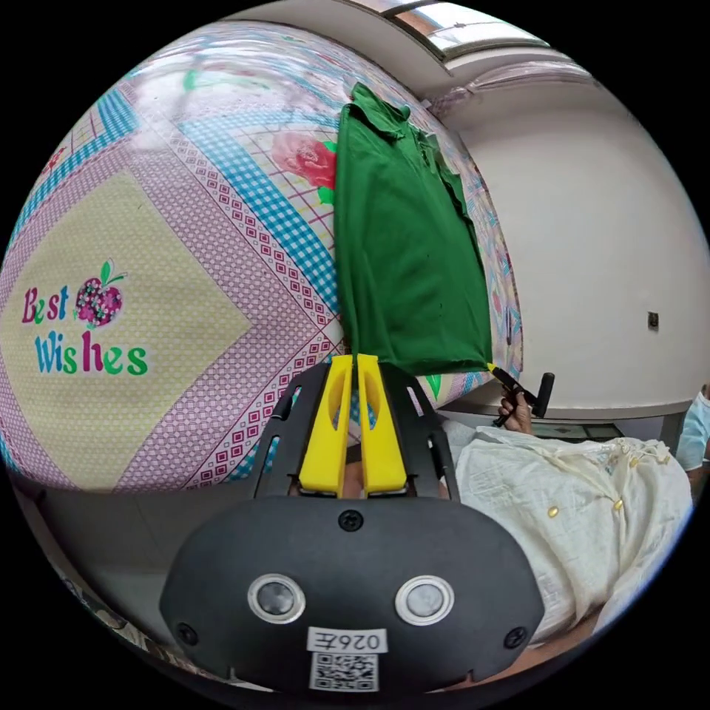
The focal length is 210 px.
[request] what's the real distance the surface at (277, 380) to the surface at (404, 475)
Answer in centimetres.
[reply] Looks like 13.4 centimetres.
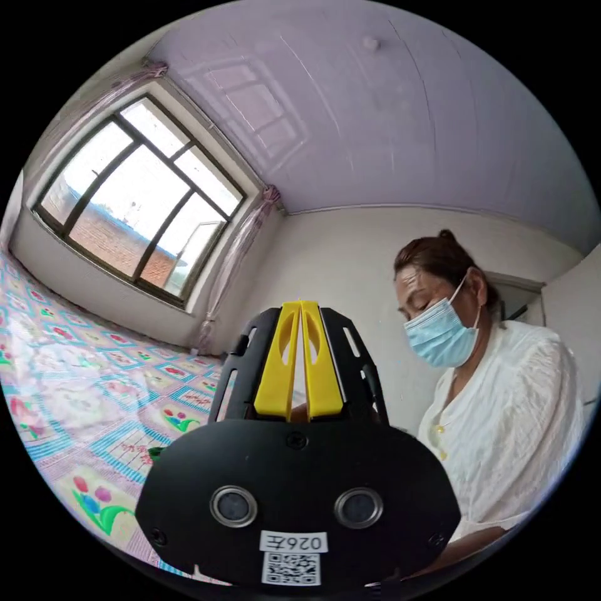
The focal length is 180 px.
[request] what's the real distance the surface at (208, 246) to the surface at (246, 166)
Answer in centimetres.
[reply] Looks like 122.3 centimetres.
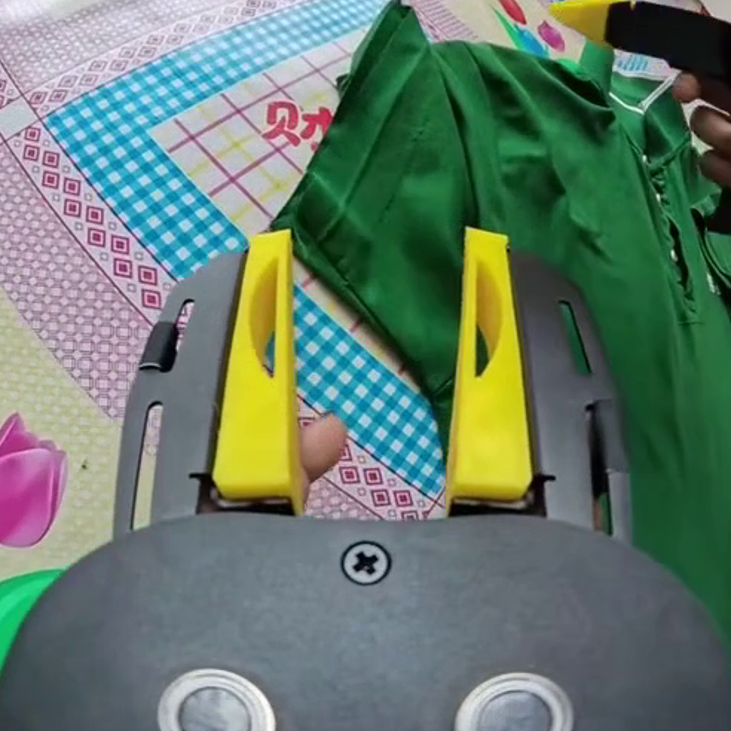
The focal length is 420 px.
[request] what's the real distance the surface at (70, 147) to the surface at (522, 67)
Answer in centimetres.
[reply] Looks like 38.2 centimetres.
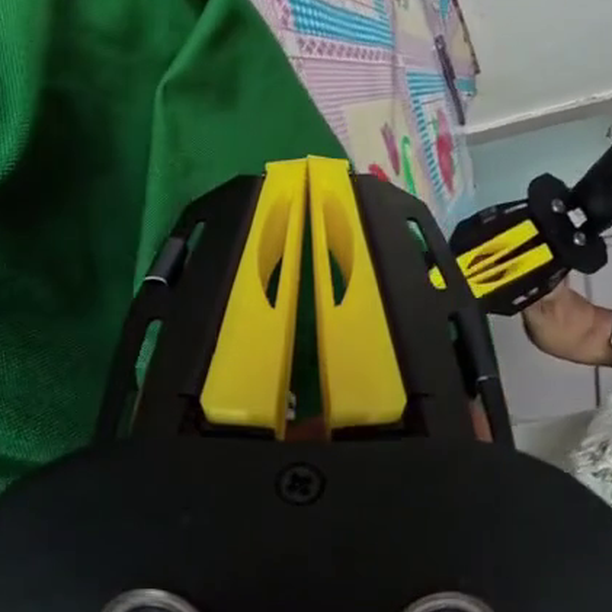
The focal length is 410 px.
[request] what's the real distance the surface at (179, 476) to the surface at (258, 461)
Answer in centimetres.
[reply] Looks like 1.1 centimetres.
